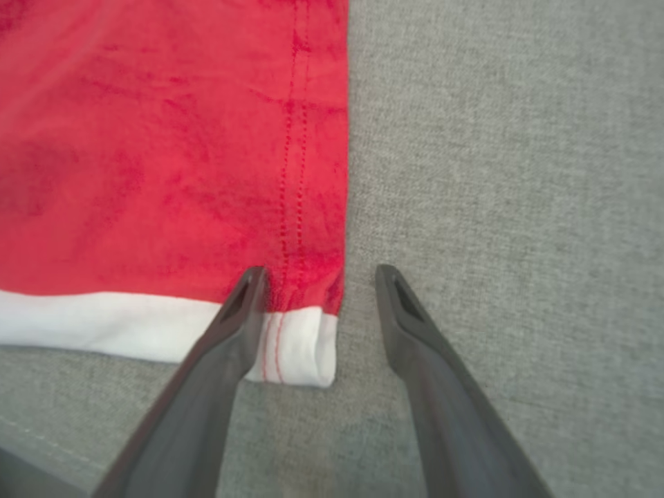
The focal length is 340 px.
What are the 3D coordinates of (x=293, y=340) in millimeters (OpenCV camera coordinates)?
(-10, 23, 87)

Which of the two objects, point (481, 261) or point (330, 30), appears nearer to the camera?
point (481, 261)

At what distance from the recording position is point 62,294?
10.1cm

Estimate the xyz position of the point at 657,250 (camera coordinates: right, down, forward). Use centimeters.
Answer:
(7.8, 0.0, 8.4)

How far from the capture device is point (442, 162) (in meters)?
0.10

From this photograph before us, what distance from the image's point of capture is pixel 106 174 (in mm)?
108

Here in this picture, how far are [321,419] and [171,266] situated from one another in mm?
61

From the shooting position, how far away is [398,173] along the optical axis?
0.10 metres

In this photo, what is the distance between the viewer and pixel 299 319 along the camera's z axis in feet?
0.29

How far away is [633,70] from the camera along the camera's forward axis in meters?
0.10

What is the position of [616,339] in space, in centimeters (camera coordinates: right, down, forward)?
(6.6, 2.1, 8.2)

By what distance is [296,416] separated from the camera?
0.09 meters

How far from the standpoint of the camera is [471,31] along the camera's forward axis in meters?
0.11

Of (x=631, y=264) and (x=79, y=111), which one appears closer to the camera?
(x=631, y=264)

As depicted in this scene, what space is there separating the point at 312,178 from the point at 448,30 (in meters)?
0.07

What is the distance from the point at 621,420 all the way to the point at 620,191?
0.05 meters

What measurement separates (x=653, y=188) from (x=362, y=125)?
7.5cm

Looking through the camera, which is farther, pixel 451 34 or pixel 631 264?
pixel 451 34

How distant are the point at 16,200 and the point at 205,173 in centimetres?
6.9

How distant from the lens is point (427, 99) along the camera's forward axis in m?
0.10

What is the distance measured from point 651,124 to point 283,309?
0.11m
